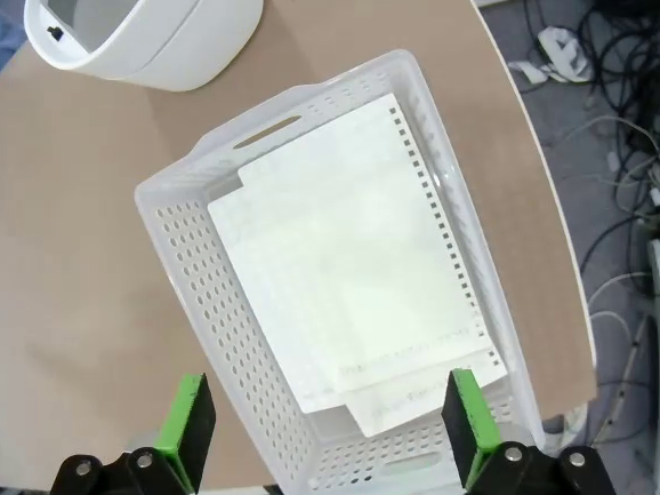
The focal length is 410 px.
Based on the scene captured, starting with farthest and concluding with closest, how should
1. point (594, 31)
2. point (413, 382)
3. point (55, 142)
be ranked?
1. point (594, 31)
2. point (55, 142)
3. point (413, 382)

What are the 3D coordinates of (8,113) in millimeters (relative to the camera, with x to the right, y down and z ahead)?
(-406, -174, 392)

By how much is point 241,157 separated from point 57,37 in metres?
0.168

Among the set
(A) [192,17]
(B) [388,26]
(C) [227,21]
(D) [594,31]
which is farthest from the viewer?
(D) [594,31]

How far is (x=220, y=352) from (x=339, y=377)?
0.111m

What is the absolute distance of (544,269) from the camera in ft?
0.992

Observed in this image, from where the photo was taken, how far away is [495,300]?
0.803ft

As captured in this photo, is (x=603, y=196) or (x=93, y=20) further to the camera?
(x=603, y=196)

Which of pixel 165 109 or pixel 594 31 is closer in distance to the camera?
pixel 165 109

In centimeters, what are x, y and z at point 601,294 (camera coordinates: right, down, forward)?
(84.9, 13.9, 109.9)

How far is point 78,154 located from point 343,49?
0.953ft

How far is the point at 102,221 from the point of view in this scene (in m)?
0.382

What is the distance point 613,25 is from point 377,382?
1.290 metres

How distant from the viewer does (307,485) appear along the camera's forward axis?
31.7 centimetres

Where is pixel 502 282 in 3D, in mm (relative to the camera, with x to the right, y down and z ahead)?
(139, 28, 312)

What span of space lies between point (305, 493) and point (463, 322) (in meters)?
0.196

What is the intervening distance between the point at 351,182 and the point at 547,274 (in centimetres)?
17.5

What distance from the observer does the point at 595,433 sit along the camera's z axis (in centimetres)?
118.0

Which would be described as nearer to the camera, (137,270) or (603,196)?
(137,270)

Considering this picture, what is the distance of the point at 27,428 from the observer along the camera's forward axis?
505mm

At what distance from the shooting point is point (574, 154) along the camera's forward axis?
1.046 meters

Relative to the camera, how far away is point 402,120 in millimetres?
299

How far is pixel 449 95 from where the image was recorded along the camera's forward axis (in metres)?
0.293
